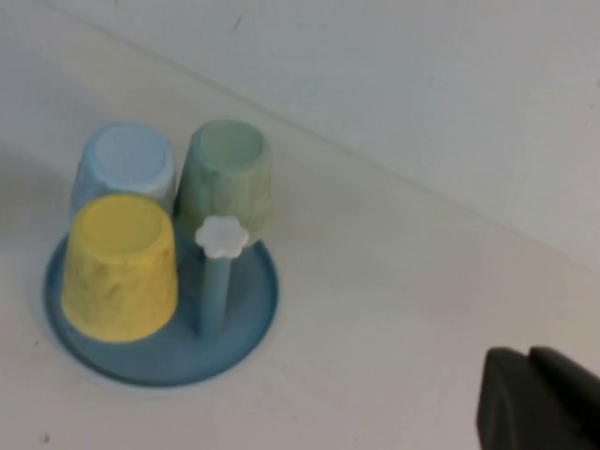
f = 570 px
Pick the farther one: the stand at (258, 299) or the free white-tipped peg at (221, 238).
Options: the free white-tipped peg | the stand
the stand
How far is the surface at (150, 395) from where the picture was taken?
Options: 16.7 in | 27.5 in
16.7 in
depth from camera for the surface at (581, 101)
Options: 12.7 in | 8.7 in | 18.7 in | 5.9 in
18.7 in
